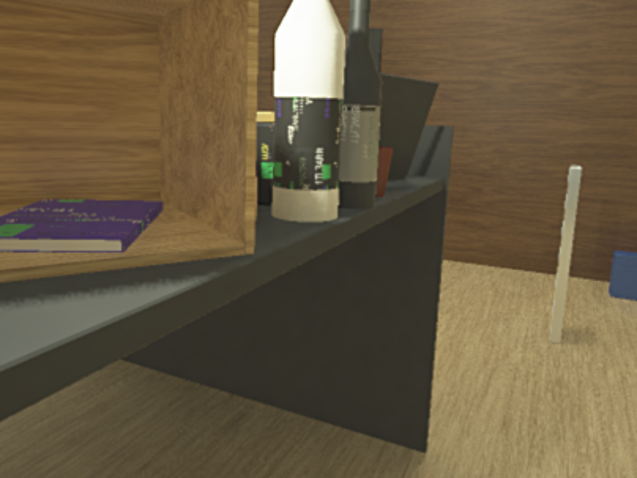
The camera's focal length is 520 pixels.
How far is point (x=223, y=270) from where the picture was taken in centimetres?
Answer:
43.6 centimetres
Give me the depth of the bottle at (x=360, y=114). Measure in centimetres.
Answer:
73.4 centimetres
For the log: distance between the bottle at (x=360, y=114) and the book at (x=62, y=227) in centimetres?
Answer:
43.1 centimetres
